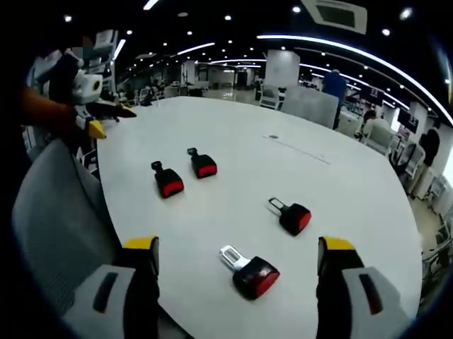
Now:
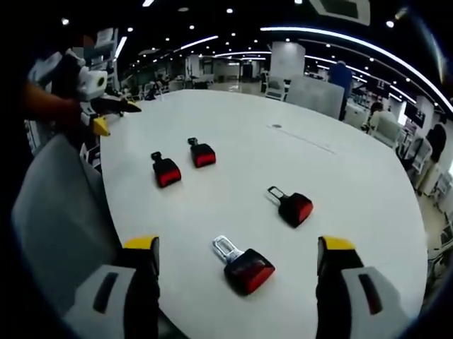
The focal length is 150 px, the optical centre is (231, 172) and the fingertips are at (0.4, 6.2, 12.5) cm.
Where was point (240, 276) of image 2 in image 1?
[249, 283]
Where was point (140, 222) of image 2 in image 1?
[144, 231]
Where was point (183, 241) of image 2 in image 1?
[190, 251]
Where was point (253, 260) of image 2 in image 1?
[259, 267]
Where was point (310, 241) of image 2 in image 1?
[309, 248]
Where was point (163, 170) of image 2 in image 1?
[165, 181]
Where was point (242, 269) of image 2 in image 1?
[250, 276]
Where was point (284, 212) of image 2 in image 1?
[284, 221]
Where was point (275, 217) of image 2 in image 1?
[276, 226]
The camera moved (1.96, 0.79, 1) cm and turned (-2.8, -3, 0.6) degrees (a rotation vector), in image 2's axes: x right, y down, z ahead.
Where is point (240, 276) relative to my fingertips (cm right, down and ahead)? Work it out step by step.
Match in image 1: (249, 283)
Lens distortion: too large to triangulate
Estimated depth ≈ 13.7 cm
Right of the camera ≈ 1.0 cm
Down from the camera ≈ 11.6 cm
From the fingertips = (right, down, depth) − fingertips = (1.0, 11.6, 13.7) − (0.4, 6.2, 12.5) = (0.6, 5.4, 1.2) cm
If I closed now, would that point be between the fingertips? no
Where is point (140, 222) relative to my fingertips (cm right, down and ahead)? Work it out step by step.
Match in image 1: (144, 231)
Lens distortion: too large to triangulate
Estimated depth ≈ 21.2 cm
Right of the camera ≈ -15.7 cm
Down from the camera ≈ 8.5 cm
From the fingertips = (right, down, depth) − fingertips = (-15.7, 8.5, 21.2) − (0.4, 6.2, 12.5) = (-16.1, 2.3, 8.7) cm
If I closed now, would that point be between the fingertips? no
